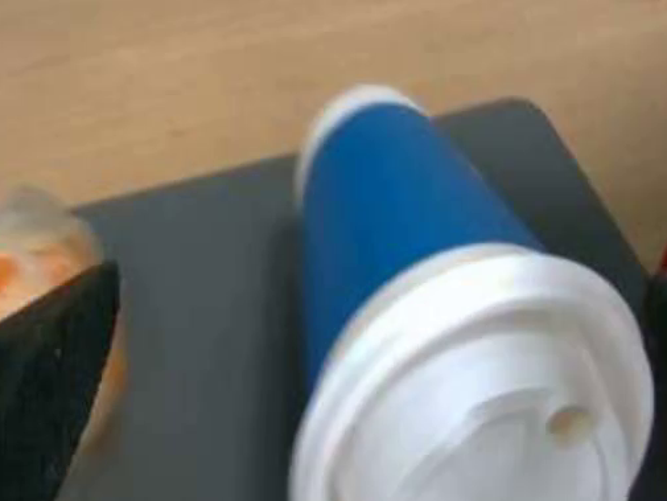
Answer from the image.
> What depth would a depth sensor at the camera report for the blue-and-white cup at x=431, y=361? I need it in cm.
13.3 centimetres.
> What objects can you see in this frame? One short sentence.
A blue paper cup with a white lid, a dark grey mat or tray, a pale item with orange patches at the left, dark gripper fingers, and a wooden surface.
> Let me know the depth of the surface at x=49, y=242. I need it in cm.
Looks like 20.9 centimetres.
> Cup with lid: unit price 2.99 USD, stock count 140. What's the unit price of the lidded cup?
2.99 USD
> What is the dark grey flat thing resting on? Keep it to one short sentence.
The dark grey flat thing is on the light brown wood-look surface.
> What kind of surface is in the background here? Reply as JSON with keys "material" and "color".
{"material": "wood or wood-look", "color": "light brown"}
